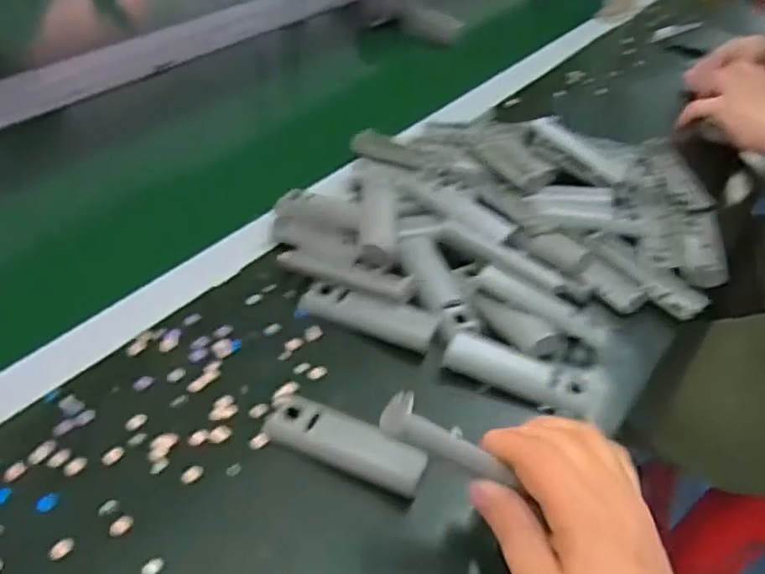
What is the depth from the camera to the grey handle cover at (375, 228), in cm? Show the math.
Opposite edges: (378, 181), (377, 265)
Actual span across the view ≈ 7.0 cm
Span in pixels = √((378 − 377)² + (265 − 181)²) = 84 px
Focal length ≈ 670 px
Distance from the camera = focal length × actual span / span in pixels = 670 × 7.0 / 84 = 55.8 cm
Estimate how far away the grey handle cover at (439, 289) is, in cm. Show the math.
Opposite edges: (408, 236), (460, 329)
Actual span across the view ≈ 8.4 cm
Span in pixels = √((460 − 408)² + (329 − 236)²) = 107 px
Distance from the camera = focal length × actual span / span in pixels = 670 × 8.4 / 107 = 52.6 cm
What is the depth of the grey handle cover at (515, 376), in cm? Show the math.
Opposite edges: (444, 351), (607, 400)
Actual span across the view ≈ 11.9 cm
Span in pixels = √((607 − 444)² + (400 − 351)²) = 170 px
Distance from the camera = focal length × actual span / span in pixels = 670 × 11.9 / 170 = 46.9 cm
